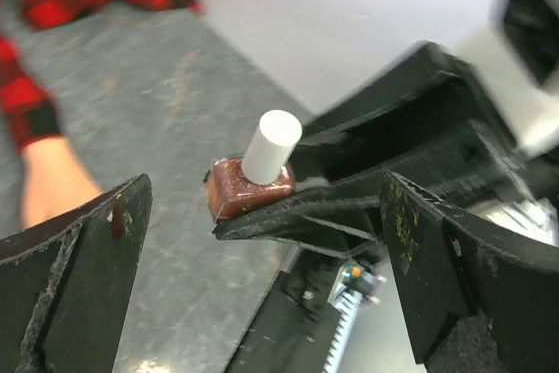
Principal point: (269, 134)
Q1. Please provide the camera-relative position of the small polish bottle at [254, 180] as an (x, y, z) triple in cm, using the convention x right, y down, z forward.
A1. (-0.6, 1.9, 16.4)

